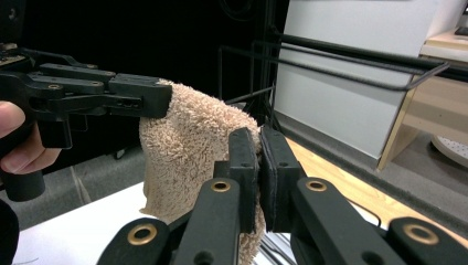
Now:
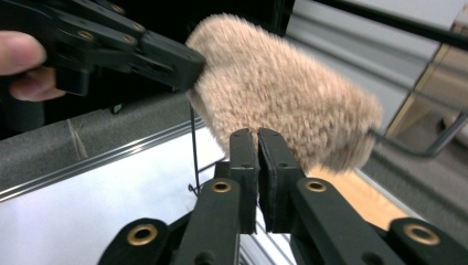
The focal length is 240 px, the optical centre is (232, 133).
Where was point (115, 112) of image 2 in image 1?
[118, 157]
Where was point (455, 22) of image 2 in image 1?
[421, 53]
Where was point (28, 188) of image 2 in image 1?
hidden
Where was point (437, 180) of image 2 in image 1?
[439, 200]
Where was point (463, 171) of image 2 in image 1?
[461, 189]
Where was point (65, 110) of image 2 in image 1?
[70, 158]
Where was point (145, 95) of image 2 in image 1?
hidden
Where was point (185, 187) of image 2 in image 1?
hidden
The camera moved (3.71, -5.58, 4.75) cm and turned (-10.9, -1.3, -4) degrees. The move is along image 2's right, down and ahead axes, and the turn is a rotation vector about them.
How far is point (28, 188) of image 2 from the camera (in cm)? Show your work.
Same point in image 1: hidden, so can't triangulate
Depth ≈ 109.6 cm
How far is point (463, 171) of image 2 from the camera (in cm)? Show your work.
Same point in image 1: (461, 189)
Lens distortion: small
Corrected for the turn = (461, 189) rotated by (10.9, 1.3, 4) degrees = (461, 159)
Shift in y = 159 - 171 = -12 px
Pixels from centre = 159 - 133 = 26 px
Depth = (focal length × move down - pixels from centre × move ahead) / shift = (240 × (-5.58) - 26 × 4.75) / (-12) = (-1339.2 - 123.5) / (-12) = -1462.7 / (-12) = 121.9 cm
